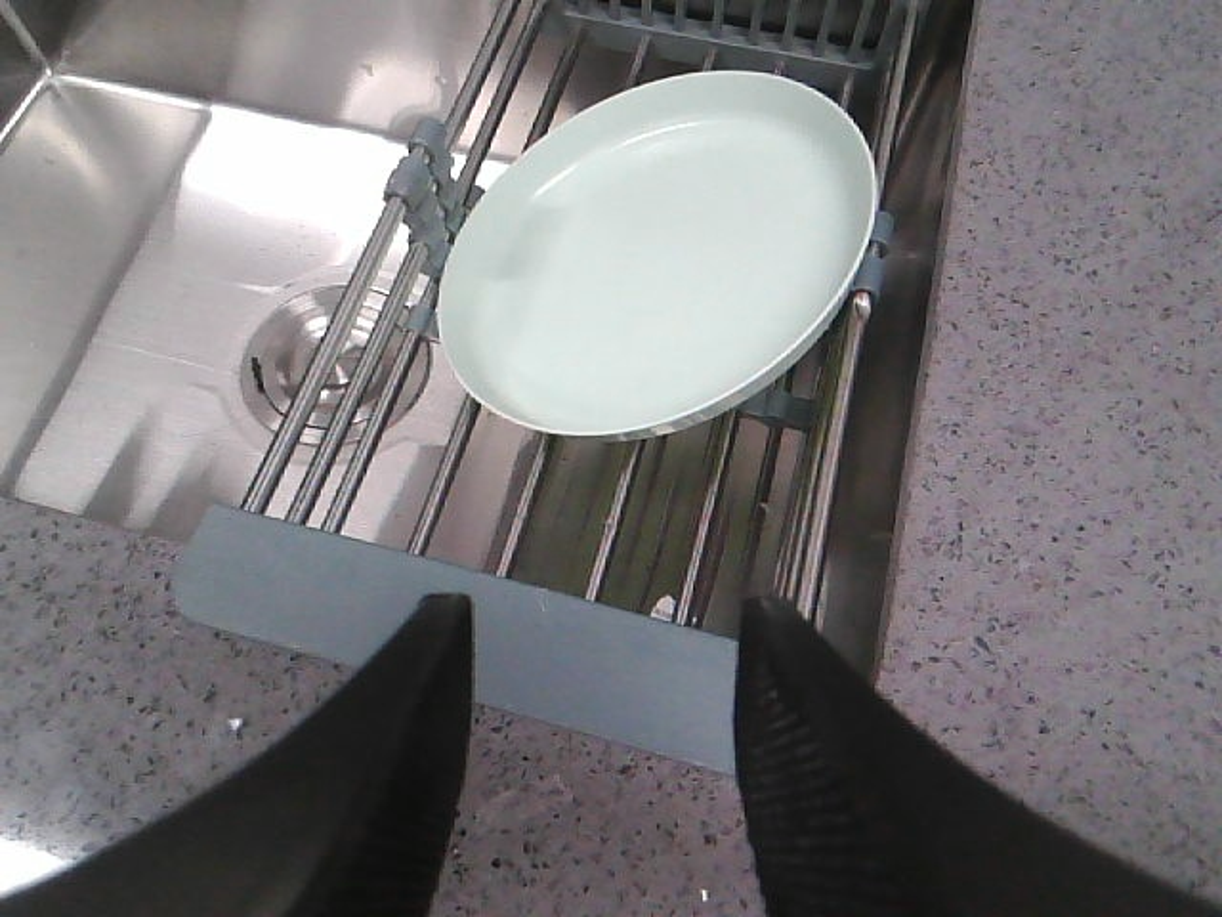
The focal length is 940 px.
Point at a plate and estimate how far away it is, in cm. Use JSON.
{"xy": [663, 253], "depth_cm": 38.5}
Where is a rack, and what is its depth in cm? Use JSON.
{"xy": [846, 48], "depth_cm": 44.3}
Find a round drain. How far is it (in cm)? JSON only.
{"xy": [287, 339], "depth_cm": 56.3}
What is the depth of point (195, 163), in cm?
61.3
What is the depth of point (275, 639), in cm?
26.0
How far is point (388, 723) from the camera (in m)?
0.084
